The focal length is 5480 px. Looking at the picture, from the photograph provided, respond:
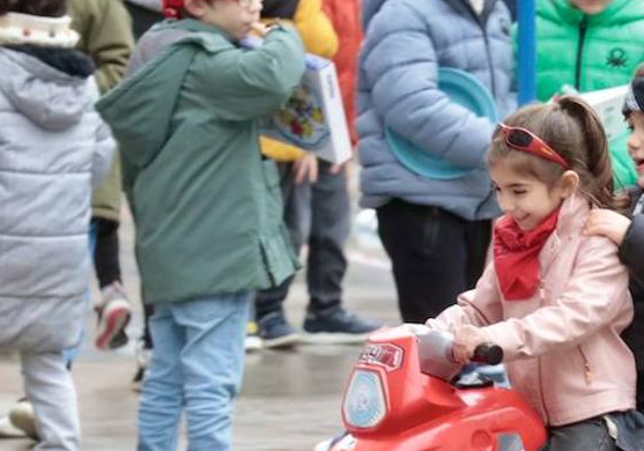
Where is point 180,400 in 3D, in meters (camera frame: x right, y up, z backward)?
(-0.43, -0.53, -16.71)

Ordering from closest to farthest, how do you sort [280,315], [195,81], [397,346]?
1. [397,346]
2. [195,81]
3. [280,315]

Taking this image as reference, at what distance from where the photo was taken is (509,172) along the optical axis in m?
12.8

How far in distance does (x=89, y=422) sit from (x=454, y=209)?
11.2 ft

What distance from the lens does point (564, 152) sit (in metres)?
12.7

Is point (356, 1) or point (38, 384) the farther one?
point (356, 1)

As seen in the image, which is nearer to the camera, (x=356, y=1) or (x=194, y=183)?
(x=194, y=183)

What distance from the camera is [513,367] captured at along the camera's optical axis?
13.0 metres

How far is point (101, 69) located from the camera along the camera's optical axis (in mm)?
20604

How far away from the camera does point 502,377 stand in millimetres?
14929

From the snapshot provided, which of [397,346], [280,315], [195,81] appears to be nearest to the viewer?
[397,346]

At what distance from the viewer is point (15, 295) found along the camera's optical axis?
1713 centimetres

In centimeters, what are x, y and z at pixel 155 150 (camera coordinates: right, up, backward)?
(-50, 22, -1636)

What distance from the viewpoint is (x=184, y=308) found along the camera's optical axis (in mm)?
16481

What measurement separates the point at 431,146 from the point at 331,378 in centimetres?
516

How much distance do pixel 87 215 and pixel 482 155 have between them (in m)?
1.58

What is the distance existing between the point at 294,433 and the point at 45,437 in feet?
7.85

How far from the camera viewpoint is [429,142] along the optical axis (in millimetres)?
16623

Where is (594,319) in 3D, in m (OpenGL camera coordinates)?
(0.62, -0.21, -12.45)

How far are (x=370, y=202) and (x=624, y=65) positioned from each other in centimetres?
92

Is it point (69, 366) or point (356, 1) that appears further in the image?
point (356, 1)

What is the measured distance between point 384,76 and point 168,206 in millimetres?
857

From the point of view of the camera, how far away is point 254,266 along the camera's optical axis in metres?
16.4
